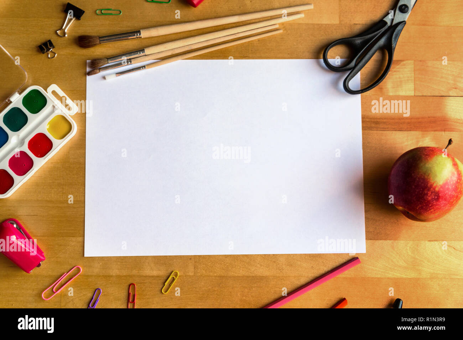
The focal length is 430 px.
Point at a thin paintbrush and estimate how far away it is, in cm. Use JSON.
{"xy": [187, 26], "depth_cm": 45.3}
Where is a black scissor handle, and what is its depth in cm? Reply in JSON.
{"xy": [372, 50], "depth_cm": 44.9}
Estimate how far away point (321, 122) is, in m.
0.460
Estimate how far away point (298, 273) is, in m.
0.455
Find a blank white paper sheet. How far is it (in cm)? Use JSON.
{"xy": [223, 161], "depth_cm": 45.6}
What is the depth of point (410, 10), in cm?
45.4
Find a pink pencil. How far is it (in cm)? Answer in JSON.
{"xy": [315, 283], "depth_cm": 44.8}
